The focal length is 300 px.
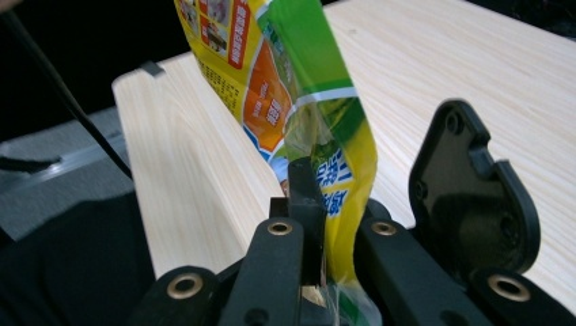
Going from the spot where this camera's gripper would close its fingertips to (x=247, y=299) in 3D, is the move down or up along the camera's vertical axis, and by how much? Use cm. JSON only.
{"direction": "down", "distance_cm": 1.8}

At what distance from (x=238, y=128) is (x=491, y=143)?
0.279 meters

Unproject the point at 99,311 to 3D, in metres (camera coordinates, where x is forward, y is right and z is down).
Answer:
(0.311, -0.199, 0.158)

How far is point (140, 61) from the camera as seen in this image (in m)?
1.137

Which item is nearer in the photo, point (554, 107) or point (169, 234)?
point (169, 234)

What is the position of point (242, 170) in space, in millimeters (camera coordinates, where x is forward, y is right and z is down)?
(317, -48, 8)

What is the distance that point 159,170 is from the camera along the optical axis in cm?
33.0

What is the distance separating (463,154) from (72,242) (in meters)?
0.418

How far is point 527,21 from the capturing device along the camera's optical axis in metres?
1.411

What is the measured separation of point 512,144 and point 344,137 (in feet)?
1.059

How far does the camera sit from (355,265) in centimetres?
7.8

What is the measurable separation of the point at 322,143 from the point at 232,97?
12.2cm

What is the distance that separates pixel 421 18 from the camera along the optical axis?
49.1 centimetres

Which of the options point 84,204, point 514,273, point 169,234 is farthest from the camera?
point 84,204

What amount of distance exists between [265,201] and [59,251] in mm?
259

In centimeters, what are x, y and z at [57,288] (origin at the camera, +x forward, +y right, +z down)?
(31.6, -24.8, 13.6)

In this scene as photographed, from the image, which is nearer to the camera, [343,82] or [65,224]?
[343,82]

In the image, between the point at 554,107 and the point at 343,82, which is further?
the point at 554,107

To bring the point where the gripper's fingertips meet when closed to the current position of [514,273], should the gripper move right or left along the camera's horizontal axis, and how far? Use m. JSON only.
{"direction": "right", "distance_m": 0.037}

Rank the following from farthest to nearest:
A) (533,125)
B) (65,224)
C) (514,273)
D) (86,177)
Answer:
1. (86,177)
2. (65,224)
3. (533,125)
4. (514,273)

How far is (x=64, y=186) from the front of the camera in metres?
1.159

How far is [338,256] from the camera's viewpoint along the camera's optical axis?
76 mm

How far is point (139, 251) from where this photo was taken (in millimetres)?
352

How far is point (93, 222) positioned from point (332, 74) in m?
0.418

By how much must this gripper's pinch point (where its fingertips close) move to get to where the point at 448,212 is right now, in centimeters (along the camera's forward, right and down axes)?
(1.8, 6.3, 1.5)

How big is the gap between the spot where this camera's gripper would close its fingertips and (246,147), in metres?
0.233

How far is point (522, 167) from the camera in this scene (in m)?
0.285
